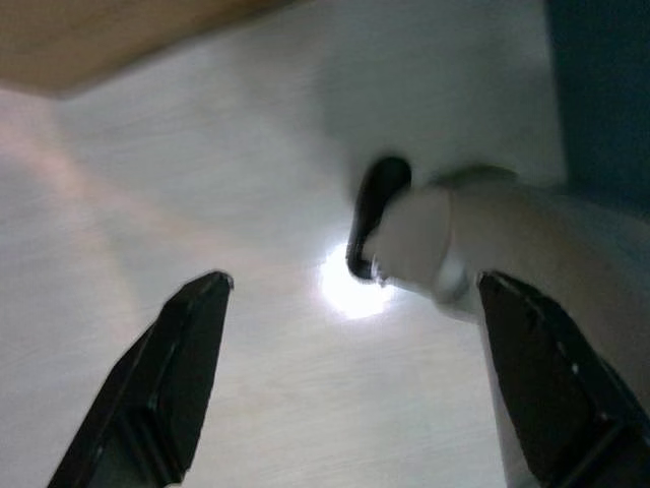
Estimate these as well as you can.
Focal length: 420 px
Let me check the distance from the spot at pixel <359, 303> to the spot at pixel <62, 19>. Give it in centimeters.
Approx. 47.6 cm
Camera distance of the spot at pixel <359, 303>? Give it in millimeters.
Approx. 620 mm
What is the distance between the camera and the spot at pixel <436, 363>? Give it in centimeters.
Approx. 63.7 cm
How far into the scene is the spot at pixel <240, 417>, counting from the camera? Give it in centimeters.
Approx. 62.6 cm
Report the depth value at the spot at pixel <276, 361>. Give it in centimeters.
Approx. 61.9 cm
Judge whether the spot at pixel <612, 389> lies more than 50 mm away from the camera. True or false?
True
